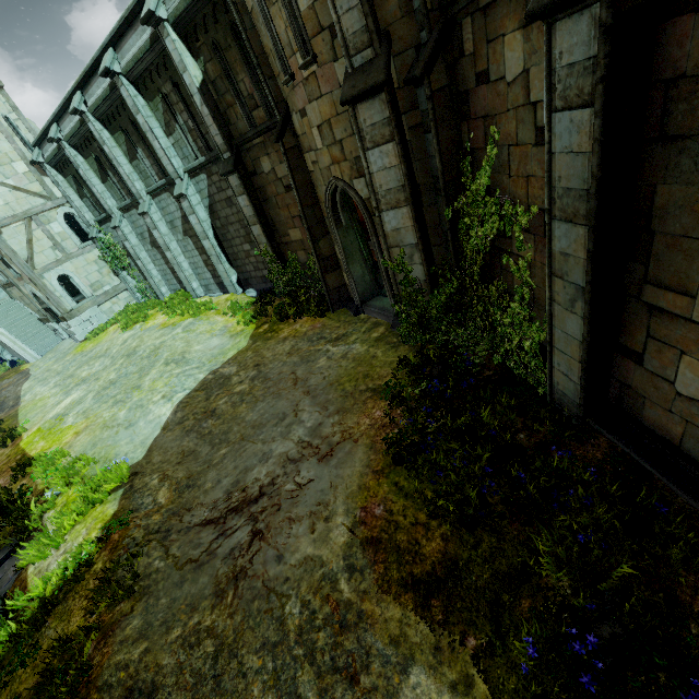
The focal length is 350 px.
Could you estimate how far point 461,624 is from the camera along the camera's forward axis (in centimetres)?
396

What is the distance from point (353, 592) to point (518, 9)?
774 cm

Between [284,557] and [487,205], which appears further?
[487,205]

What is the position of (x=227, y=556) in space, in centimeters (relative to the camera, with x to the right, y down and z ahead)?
(-201, 342, 577)

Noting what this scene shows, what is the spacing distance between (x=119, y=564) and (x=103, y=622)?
3.02ft

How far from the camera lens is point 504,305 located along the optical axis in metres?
6.60

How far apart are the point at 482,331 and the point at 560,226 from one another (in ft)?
12.9

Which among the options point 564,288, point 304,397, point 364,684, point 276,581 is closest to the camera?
point 364,684

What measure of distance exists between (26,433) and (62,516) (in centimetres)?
806

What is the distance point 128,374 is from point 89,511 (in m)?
6.82

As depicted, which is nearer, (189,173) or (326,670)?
(326,670)

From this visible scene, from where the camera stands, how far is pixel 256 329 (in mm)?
13312

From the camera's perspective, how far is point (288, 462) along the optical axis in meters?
7.01

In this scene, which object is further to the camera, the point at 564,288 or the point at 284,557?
the point at 284,557

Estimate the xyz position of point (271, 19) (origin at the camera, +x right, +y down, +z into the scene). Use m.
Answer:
(-1.63, -6.91, 7.31)

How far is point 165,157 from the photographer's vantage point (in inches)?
571

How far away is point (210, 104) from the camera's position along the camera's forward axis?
470 inches

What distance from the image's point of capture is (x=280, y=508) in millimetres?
6188

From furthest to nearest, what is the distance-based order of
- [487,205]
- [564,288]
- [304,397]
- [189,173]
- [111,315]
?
[111,315], [189,173], [304,397], [487,205], [564,288]

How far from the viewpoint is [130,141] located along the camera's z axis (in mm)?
15648

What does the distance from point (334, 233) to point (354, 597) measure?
8.58 meters

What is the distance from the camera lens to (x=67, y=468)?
9.32m

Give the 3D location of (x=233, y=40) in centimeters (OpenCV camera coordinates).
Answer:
(-348, -923, 1045)
